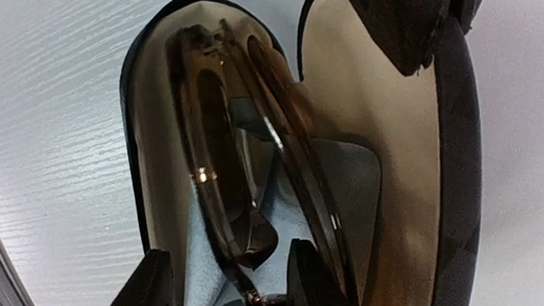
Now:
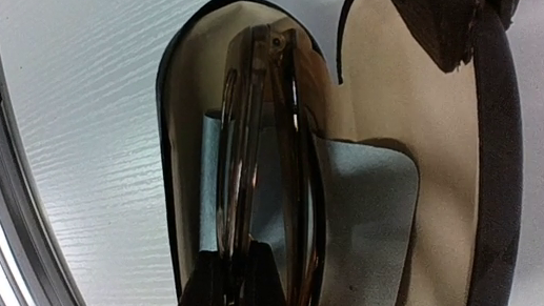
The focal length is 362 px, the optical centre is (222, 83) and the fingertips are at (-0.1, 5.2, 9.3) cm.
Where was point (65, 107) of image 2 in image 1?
[2, 105]
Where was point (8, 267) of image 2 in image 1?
out of view
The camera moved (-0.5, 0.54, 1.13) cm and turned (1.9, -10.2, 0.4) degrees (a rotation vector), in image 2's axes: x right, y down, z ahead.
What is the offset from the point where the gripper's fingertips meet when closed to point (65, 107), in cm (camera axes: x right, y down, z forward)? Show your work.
In image 1: (2, 105)
Lens distortion: too large to triangulate
Depth ~ 17.0 cm
Right of the camera ~ -7.8 cm
Down from the camera ~ 1.2 cm
Offset = (right, down, depth) - fingertips = (-7.8, 1.2, 17.0) - (-0.1, 5.2, 9.3) = (-7.7, -4.0, 7.7) cm
Would closing now pinch that exact spot? no
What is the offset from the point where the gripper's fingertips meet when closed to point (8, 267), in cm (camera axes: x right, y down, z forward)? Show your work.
In image 1: out of view, so can't triangulate
Depth ~ 18.0 cm
Right of the camera ~ -13.4 cm
Down from the camera ~ 11.5 cm
Offset = (right, down, depth) - fingertips = (-13.4, 11.5, 18.0) - (-0.1, 5.2, 9.3) = (-13.3, 6.3, 8.7) cm
Would closing now pinch that exact spot? no
